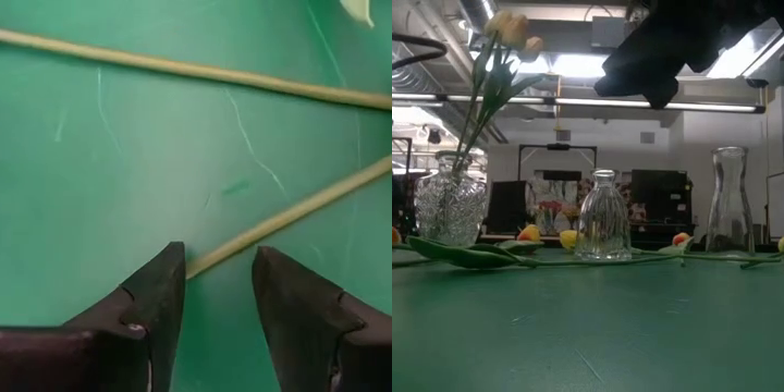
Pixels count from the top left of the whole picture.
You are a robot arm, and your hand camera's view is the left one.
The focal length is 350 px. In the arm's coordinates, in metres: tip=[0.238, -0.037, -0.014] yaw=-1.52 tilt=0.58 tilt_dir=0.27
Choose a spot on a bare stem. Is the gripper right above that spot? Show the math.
Bare stem: pixel (294, 213)
Spot straight below the gripper: (221, 261)
Error right in the image ≈ 0.023 m
Error up in the image ≈ 0.014 m
Image right, in the arm's axes = (cos(yaw), sin(yaw)) = (cos(-1.52), sin(-1.52)) = (0.051, -0.999)
Image up, in the arm's axes = (-sin(yaw), cos(yaw)) = (0.999, 0.051)
Move = error right × image right + error up × image up = 0.023 × (0.051, -0.999) + 0.014 × (0.999, 0.051) = (0.015, -0.022) m
Target = tip + move = (0.238, -0.037) + (0.015, -0.022) = (0.253, -0.059) m
Distance to move = √(0.015² + (-0.022)²) = 0.027 m
Lined up (within 0.02 m)? 0.027 ≥ 0.02, so no
